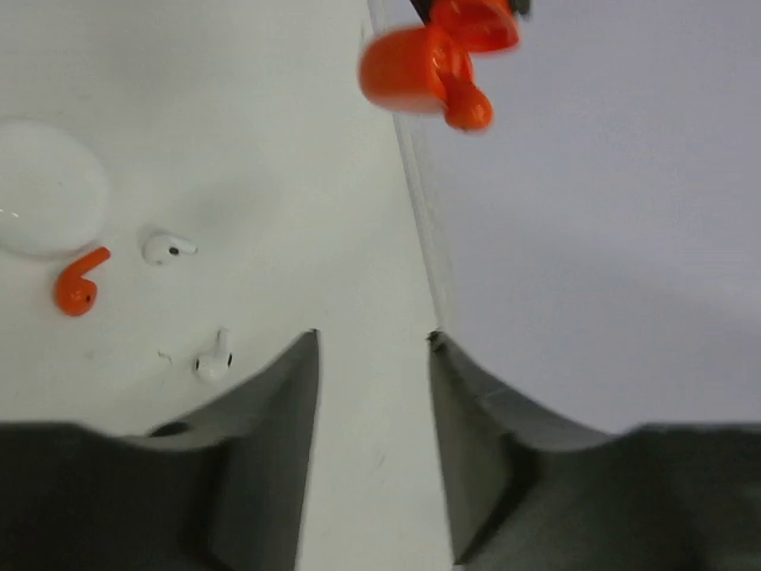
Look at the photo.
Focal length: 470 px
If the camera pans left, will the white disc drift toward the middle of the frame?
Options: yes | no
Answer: yes
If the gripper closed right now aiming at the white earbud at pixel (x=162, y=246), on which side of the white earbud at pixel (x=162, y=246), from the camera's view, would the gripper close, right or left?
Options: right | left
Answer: right
